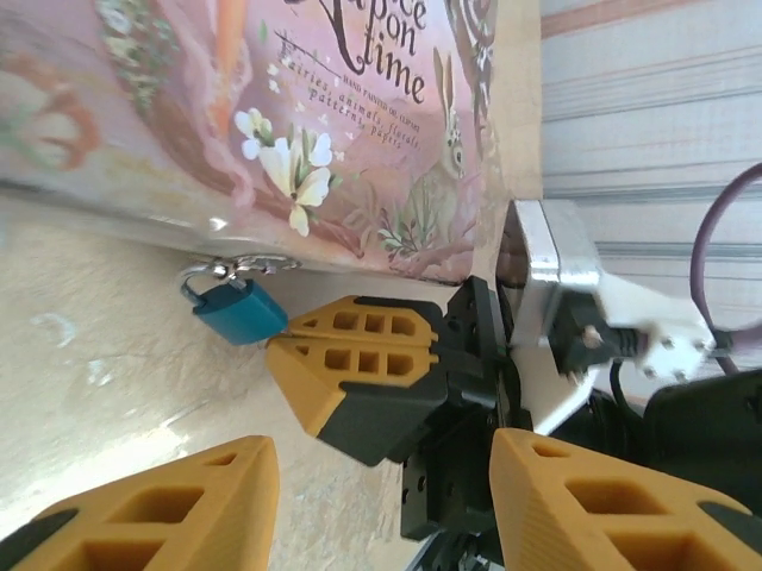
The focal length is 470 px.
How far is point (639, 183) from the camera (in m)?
0.586
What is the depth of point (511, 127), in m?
0.488
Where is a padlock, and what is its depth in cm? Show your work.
Location: (236, 308)
Endpoints: (212, 327), (249, 281)
Span in the image = √((249 - 212)² + (327 - 281)²) = 59 px
True span ≈ 2.1 cm
Distance = focal length × true span / span in the image = 470 × 2.1 / 59 = 16.7 cm
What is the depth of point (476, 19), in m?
0.207
